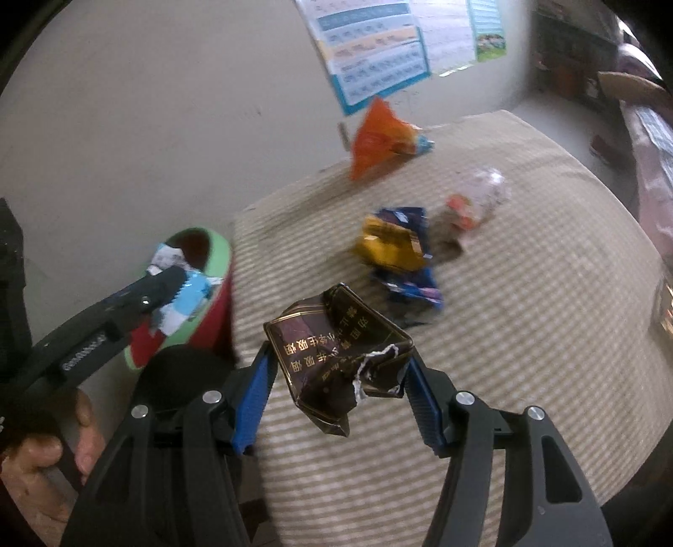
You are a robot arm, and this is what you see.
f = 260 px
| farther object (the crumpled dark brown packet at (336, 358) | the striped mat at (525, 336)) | the striped mat |
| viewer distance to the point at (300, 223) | 0.316 m |
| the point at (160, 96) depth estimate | 0.289 m |
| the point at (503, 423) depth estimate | 0.063 m |
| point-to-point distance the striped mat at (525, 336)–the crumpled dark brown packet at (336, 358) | 0.174 m |
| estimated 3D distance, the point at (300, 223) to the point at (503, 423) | 0.299 m |
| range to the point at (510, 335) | 0.178 m |
